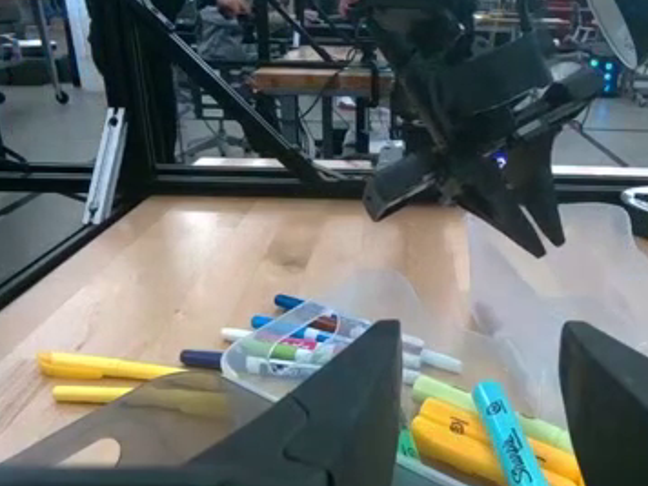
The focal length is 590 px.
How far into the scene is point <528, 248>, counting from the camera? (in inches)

15 in

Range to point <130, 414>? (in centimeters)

36 cm

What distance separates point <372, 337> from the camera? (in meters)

0.10 m

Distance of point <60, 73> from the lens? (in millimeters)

4920 mm

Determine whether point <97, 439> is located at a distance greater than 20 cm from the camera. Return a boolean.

true

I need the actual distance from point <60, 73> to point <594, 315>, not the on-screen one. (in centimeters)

516 cm

